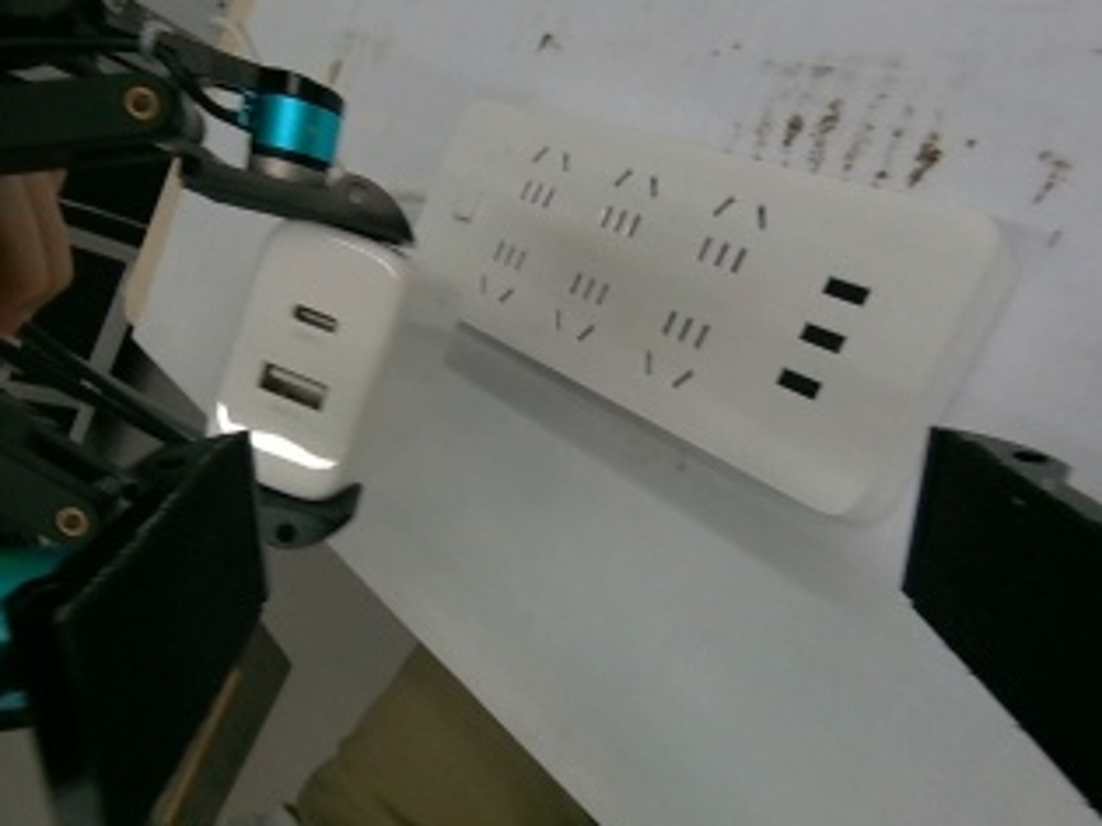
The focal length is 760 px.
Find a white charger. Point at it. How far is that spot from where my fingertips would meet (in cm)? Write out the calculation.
Where the fingertips would meet: at (562, 463), depth ≈ 11.2 cm
White charger: at (309, 351), depth ≈ 13.1 cm
Ahead = object depth - fingertip depth = 13.1 - 11.2 = 1.9 cm
Right of the fingertips ≈ -4.2 cm
Down from the fingertips ≈ -1.8 cm
Total distance = √(ahead² + right² + down²) = √(1.9² + (-4.2)² + (-1.8)²) = 4.9 cm
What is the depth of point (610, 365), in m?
0.25
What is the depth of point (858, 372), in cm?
20.1
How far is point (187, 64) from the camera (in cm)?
12.9
